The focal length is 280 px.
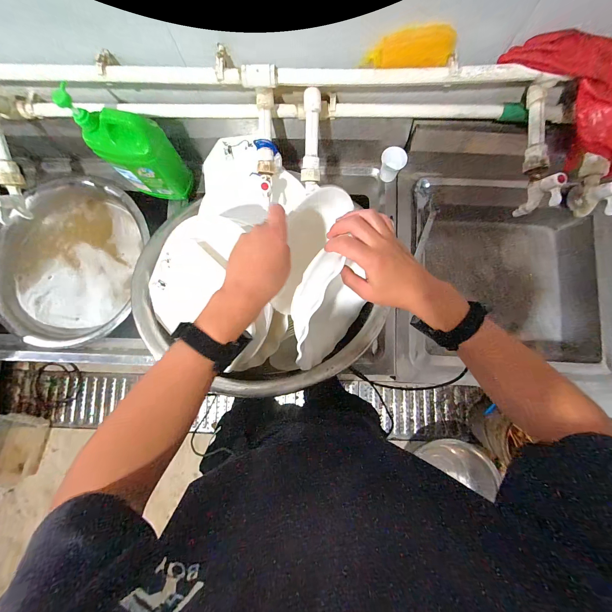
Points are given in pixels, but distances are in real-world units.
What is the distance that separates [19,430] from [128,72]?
188.1cm

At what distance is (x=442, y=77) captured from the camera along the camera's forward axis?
507mm

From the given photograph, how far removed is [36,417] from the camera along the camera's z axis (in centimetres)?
149.7

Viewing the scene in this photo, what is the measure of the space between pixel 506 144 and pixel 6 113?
1.091m

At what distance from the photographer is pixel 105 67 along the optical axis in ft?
1.670

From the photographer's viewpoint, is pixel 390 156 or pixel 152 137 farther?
pixel 390 156

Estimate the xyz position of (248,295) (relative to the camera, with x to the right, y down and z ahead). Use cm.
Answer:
(-6.8, -1.2, 32.9)

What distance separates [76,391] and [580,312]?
2159 mm

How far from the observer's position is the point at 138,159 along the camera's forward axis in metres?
0.589

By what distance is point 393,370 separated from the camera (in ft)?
2.307

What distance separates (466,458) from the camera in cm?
132.2

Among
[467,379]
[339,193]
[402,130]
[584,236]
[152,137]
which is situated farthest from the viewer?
[467,379]

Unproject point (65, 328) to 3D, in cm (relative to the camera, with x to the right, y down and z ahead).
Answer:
(-67.3, 6.4, 77.4)

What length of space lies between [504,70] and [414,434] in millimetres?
1443

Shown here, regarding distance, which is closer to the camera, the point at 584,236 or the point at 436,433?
the point at 584,236

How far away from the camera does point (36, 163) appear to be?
0.727 meters

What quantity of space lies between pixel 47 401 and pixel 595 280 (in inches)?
92.16

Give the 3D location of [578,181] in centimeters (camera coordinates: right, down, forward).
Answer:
(56.1, -25.7, 57.1)

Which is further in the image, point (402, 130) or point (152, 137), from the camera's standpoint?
point (402, 130)

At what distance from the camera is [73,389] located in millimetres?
1497

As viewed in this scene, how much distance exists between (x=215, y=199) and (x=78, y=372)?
145.2 cm

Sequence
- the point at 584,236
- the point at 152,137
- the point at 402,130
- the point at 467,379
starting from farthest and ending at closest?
the point at 467,379
the point at 584,236
the point at 402,130
the point at 152,137

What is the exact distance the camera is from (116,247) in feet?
2.655
